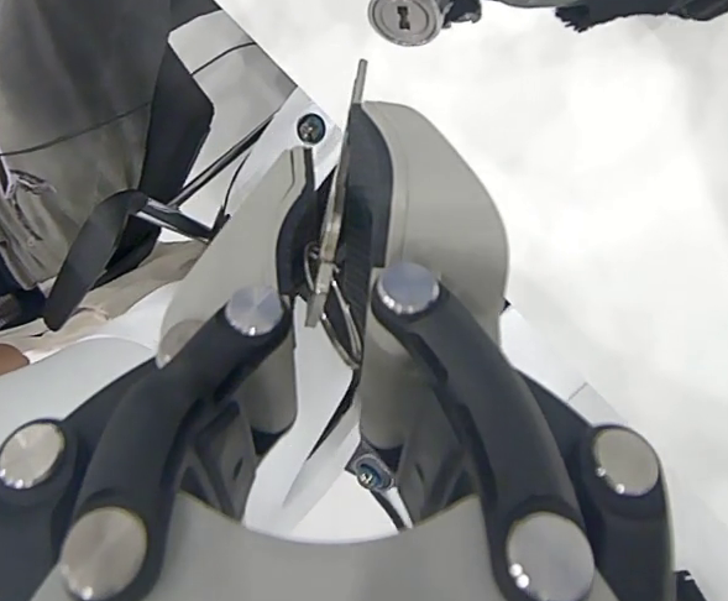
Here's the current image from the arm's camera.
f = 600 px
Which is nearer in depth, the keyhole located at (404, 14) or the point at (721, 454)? keyhole located at (404, 14)
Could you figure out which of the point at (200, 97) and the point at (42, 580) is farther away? point at (200, 97)
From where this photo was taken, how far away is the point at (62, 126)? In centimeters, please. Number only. 72.0
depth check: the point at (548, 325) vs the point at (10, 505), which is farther point at (548, 325)
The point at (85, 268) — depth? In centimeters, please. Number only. 77.7
